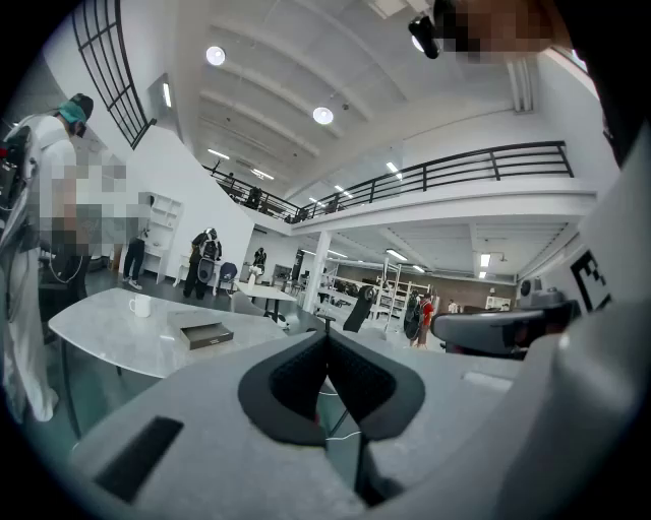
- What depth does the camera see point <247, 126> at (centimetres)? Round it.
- 472 cm
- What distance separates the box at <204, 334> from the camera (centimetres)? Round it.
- 55 cm
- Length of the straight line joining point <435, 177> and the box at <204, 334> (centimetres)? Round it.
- 389 cm
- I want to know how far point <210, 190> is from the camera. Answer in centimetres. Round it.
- 313 cm
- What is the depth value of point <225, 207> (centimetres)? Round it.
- 346 cm
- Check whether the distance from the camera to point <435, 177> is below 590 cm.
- yep
